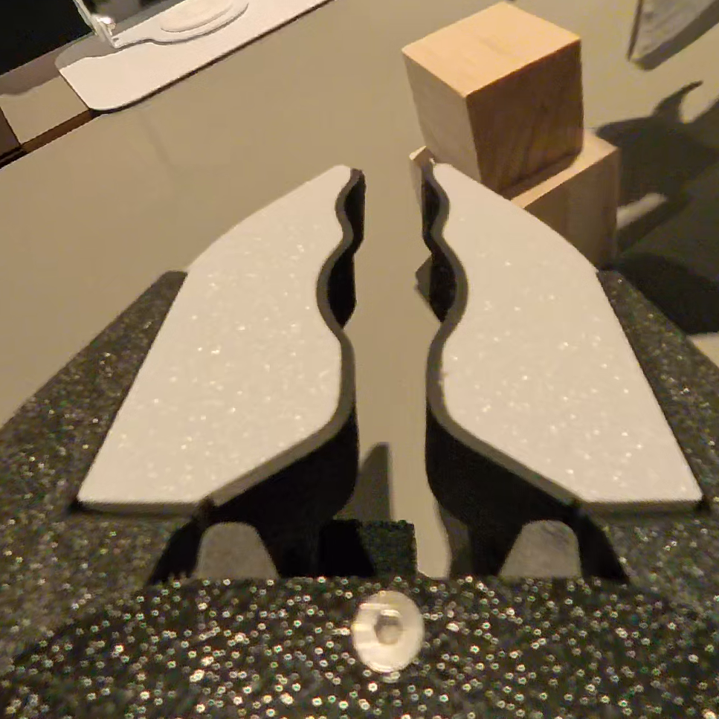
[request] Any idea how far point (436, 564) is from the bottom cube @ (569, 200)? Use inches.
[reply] 4.4
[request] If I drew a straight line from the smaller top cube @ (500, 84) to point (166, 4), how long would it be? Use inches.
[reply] 18.9
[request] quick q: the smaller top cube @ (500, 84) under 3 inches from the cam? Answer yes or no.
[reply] no
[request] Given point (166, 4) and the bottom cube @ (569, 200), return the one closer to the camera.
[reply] bottom cube @ (569, 200)
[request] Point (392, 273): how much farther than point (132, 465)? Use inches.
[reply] 6.6
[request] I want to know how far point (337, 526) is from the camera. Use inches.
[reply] 7.5
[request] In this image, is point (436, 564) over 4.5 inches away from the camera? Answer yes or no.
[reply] yes
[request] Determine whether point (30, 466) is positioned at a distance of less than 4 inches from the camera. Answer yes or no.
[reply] yes
